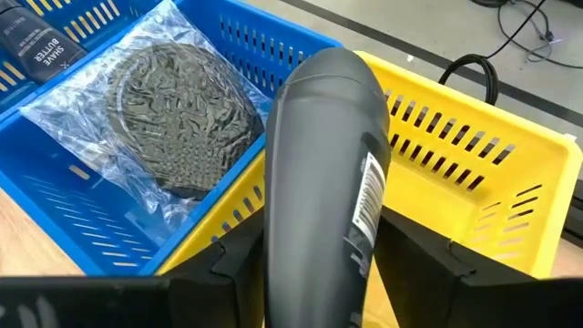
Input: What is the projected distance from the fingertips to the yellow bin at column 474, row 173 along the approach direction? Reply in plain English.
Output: Still 4.9 cm.
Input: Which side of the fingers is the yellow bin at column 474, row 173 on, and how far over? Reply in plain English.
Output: Roughly 8.5 cm right.
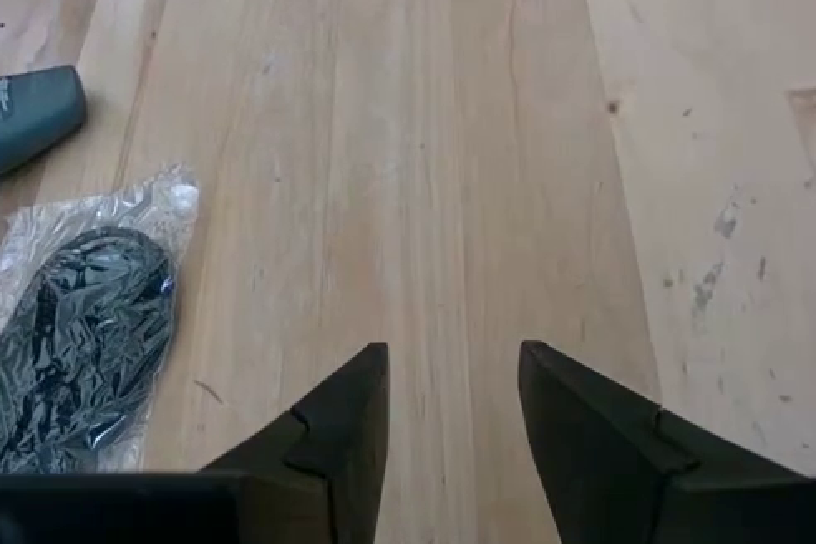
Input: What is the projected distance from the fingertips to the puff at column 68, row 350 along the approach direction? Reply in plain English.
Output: Still 7.4 cm.
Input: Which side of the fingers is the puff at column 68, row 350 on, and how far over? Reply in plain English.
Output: Roughly 13.0 cm left.
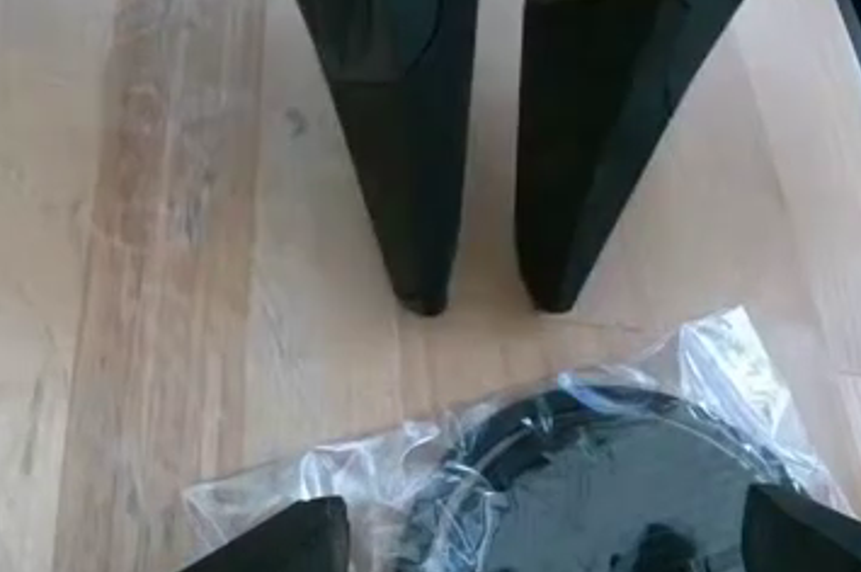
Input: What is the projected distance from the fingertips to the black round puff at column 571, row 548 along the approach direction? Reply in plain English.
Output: Still 1.1 cm.
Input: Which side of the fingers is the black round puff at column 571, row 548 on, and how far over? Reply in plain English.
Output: Roughly 0.6 cm right.
